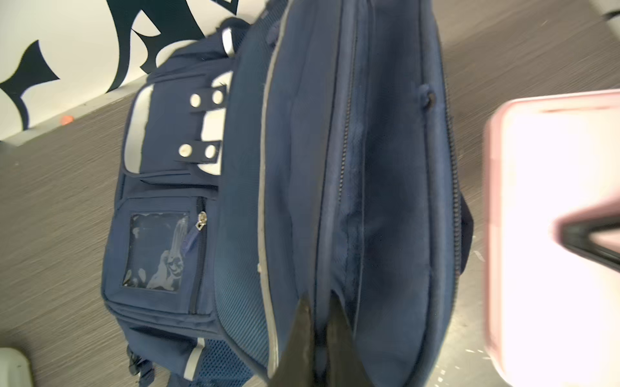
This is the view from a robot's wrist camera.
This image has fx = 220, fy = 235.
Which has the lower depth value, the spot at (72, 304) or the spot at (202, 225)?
spot at (202, 225)

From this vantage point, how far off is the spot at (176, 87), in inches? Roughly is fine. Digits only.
11

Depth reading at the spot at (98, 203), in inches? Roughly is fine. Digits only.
13

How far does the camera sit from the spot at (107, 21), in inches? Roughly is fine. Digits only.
12

